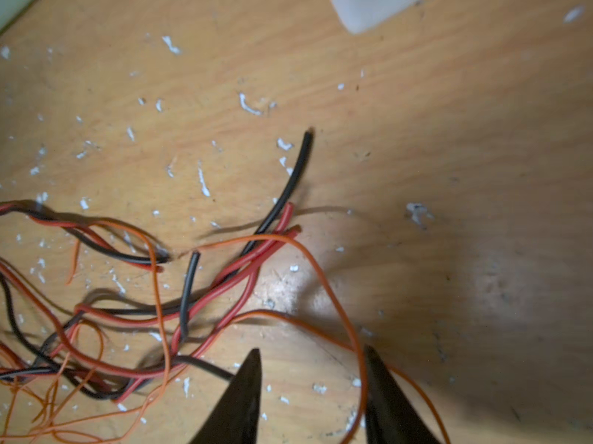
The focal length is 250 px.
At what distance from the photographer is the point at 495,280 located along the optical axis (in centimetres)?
7.7

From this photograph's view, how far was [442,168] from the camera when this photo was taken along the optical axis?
0.08m

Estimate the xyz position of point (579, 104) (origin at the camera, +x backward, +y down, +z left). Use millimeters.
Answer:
(-61, -29, -75)

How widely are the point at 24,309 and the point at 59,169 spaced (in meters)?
0.13

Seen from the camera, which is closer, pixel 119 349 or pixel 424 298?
pixel 424 298

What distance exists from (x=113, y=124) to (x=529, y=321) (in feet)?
0.62

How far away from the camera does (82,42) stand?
0.409 feet

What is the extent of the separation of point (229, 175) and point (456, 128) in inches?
3.32

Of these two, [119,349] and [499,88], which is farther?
[119,349]

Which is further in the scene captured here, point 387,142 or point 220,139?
point 220,139

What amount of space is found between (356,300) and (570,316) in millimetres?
64

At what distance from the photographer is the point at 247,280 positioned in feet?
0.38

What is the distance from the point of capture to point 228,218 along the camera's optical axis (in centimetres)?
11.2

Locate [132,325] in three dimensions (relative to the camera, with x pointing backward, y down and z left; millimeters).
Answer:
(-147, 55, 92)

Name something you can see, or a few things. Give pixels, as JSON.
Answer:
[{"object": "thin orange wire", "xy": [350, 326]}]

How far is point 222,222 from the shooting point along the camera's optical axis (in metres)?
0.11

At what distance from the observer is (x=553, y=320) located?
0.07 meters

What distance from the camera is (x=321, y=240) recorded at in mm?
97
